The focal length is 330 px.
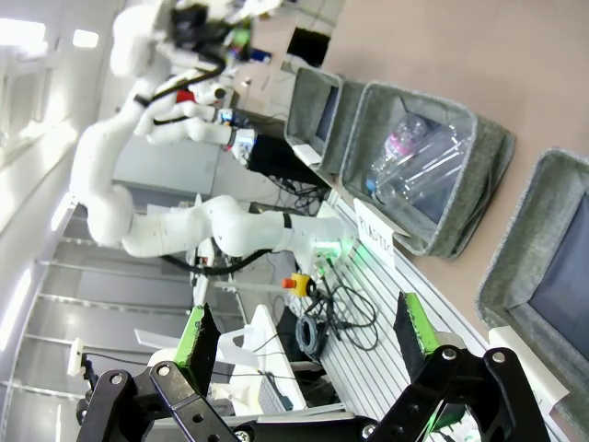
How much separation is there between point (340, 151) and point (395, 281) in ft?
1.10

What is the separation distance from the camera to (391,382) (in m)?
0.73

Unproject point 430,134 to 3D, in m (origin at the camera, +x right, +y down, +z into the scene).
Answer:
(0.249, -0.168, 0.561)

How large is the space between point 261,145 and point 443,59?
135.2 centimetres

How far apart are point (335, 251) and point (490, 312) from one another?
65.2 centimetres

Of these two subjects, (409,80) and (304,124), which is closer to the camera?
(409,80)

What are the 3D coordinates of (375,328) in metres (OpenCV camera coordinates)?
(0.211, 0.259, 0.815)

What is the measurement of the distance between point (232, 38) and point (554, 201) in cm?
64.1

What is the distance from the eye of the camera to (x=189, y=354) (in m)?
0.11

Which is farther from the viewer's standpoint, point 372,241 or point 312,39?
point 312,39

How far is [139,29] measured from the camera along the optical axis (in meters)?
0.57

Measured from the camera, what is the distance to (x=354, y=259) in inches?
36.71

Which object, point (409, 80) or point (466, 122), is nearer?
point (466, 122)

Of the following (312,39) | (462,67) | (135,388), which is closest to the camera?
(135,388)

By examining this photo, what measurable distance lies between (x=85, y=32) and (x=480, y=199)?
4454mm

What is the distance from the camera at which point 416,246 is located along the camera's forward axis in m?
0.48

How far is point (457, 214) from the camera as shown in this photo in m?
0.42

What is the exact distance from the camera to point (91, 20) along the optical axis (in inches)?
118.91

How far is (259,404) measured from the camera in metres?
1.12

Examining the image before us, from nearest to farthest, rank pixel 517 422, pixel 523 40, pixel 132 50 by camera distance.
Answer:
pixel 517 422 → pixel 523 40 → pixel 132 50

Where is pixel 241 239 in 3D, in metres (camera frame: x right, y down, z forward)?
(-0.139, 0.034, 0.886)

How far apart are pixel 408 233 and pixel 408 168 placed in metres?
0.14

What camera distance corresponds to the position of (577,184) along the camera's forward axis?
29.6 centimetres
